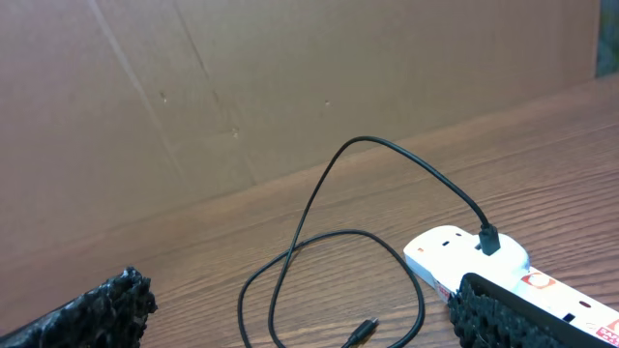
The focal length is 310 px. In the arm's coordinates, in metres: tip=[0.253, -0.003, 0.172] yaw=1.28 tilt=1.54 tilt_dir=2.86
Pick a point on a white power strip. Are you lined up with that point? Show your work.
White power strip: pixel (443, 254)
Where the gripper would land if lowered straight down: below the picture
Offset right in the picture ≈ 0.079 m
Offset up in the picture ≈ 0.155 m
Picture right, in the arm's axes = (cos(yaw), sin(yaw)) = (cos(1.28), sin(1.28)) = (0.287, 0.958)
Picture up, in the arm's axes = (-sin(yaw), cos(yaw)) = (-0.958, 0.287)
Move = offset right × picture right + offset up × picture up = 0.079 × (0.287, 0.958) + 0.155 × (-0.958, 0.287) = (-0.126, 0.120) m
New position = tip + move = (0.253, -0.003) + (-0.126, 0.120) = (0.127, 0.117) m
Length of the move = √((-0.126)² + 0.120²) = 0.174 m
Lined up (within 0.02 m)? 0.174 ≥ 0.02, so no
